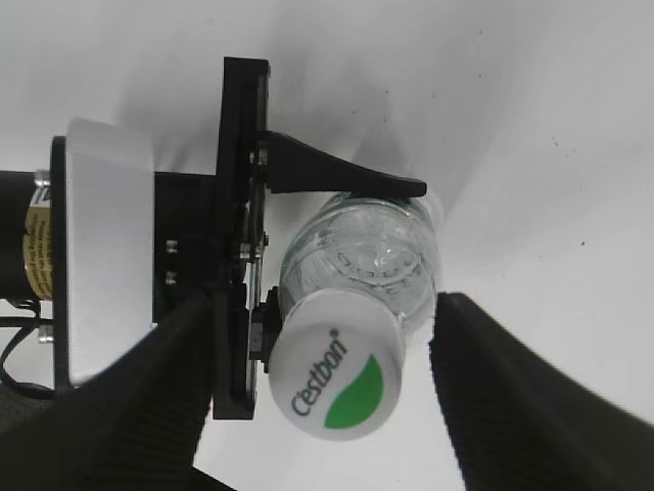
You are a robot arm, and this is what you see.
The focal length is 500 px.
Input: In terms of depth, which comes first from the camera: the spot at pixel (86, 158) or the spot at pixel (272, 429)?
Output: the spot at pixel (86, 158)
Input: Under 50 cm from the camera, the spot at pixel (234, 476)? (yes/no)
Output: yes
Input: In this photo, does the spot at pixel (624, 338) lie less than 10 cm from the point the shot was taken from? (yes/no)
Output: no
Input: How much distance separates the camera from the spot at pixel (577, 177)? Roughly is fine.
Output: 26 cm
